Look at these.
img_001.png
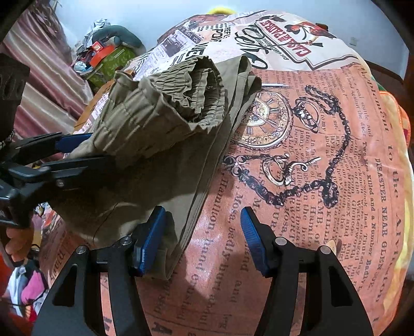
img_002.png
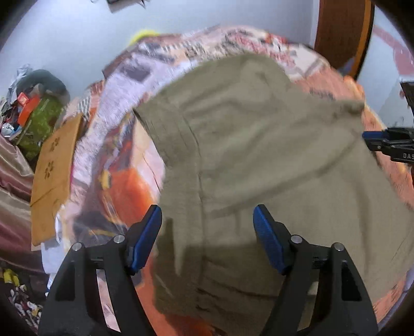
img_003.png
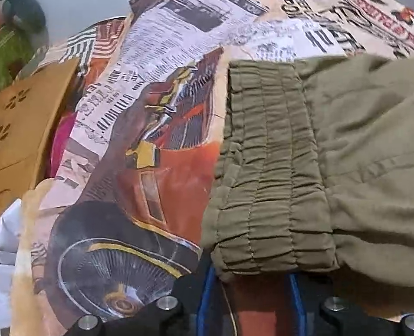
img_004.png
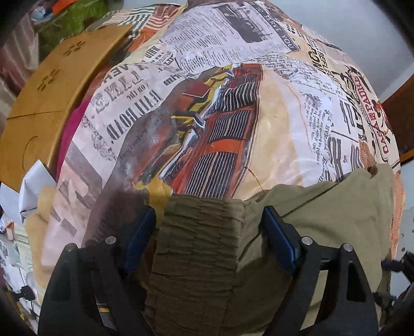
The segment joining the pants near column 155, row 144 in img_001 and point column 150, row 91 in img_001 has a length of 3.7 cm.
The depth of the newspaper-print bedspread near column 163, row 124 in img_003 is 29.8 cm.
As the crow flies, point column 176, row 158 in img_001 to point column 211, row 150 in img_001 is 3.2 cm.
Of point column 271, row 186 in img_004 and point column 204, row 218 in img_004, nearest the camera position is point column 204, row 218 in img_004.
